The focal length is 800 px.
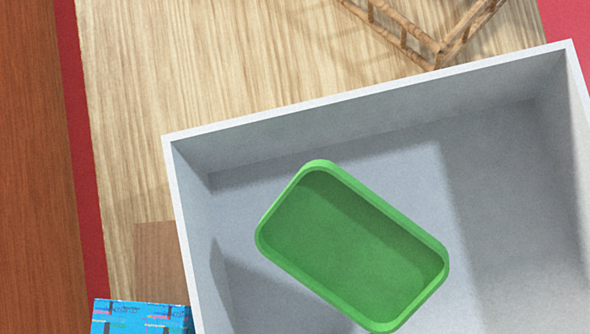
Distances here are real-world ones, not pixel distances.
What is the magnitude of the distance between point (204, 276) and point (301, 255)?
0.099 metres

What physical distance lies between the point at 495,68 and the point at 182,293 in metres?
0.427

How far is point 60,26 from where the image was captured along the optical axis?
1841 mm

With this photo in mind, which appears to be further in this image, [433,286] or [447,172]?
[447,172]

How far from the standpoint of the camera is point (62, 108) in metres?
1.784

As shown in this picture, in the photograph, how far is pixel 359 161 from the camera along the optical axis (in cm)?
91.5

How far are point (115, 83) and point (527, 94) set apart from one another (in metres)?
0.485

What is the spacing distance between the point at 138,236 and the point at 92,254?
84.3 cm

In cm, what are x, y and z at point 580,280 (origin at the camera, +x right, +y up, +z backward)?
(30.9, -12.3, -86.2)

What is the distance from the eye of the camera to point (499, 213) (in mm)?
886

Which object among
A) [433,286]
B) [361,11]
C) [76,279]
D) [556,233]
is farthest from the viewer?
[76,279]

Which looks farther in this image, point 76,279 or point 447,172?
point 76,279

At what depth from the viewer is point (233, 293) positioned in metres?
0.902

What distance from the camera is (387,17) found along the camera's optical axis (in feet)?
3.111

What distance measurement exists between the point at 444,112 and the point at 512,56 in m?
0.149

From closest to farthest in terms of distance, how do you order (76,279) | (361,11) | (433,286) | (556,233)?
1. (433,286)
2. (556,233)
3. (361,11)
4. (76,279)

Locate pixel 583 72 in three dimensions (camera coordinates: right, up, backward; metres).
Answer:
(0.609, 0.201, -1.683)

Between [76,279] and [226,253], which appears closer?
[226,253]

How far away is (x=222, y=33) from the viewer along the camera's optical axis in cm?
96.8

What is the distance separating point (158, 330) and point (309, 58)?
0.378m

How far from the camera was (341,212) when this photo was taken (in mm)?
751

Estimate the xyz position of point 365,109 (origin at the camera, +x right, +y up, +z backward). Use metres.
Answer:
(0.071, 0.058, -0.806)

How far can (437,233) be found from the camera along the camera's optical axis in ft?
2.918
